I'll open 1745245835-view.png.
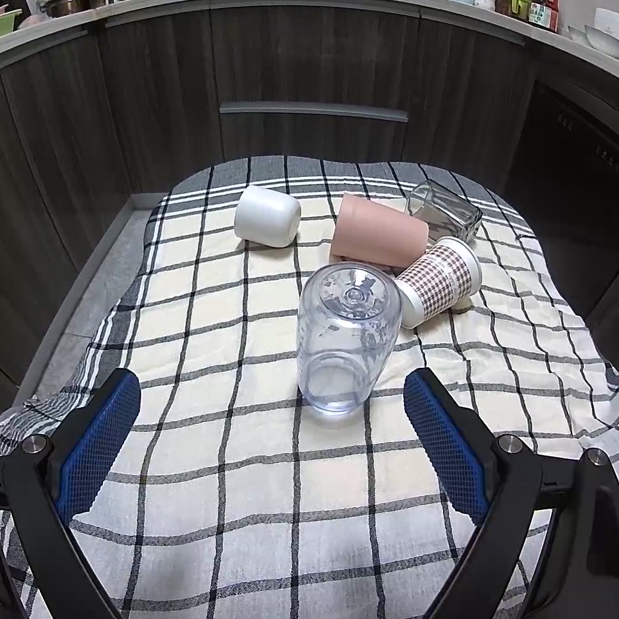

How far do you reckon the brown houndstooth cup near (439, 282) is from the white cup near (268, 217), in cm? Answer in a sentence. The distance is about 19.9 centimetres.
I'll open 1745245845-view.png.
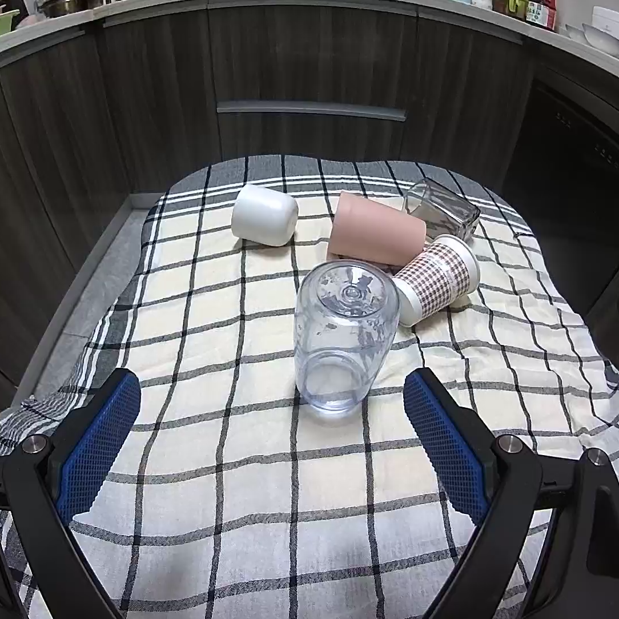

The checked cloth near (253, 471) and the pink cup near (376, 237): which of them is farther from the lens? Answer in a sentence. The pink cup, it's more distant.
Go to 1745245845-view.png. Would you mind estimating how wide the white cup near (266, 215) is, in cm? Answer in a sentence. It measures about 7.3 centimetres.
